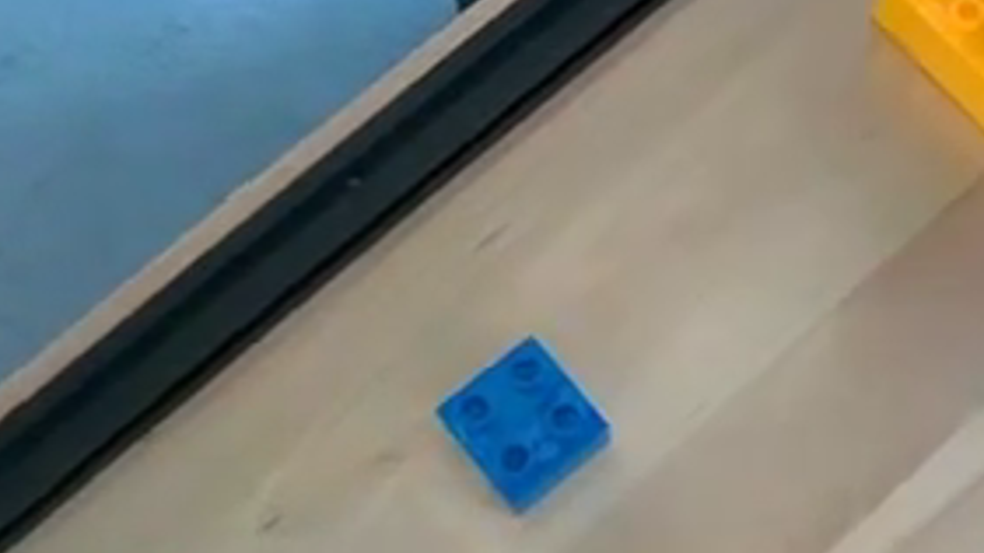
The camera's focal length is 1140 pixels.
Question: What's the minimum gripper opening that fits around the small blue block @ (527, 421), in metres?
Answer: 0.034 metres

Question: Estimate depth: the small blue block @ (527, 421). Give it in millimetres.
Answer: 291 millimetres

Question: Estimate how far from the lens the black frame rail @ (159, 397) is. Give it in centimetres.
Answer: 30.8 centimetres

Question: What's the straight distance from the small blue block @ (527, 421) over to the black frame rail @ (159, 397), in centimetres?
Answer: 10.3 centimetres

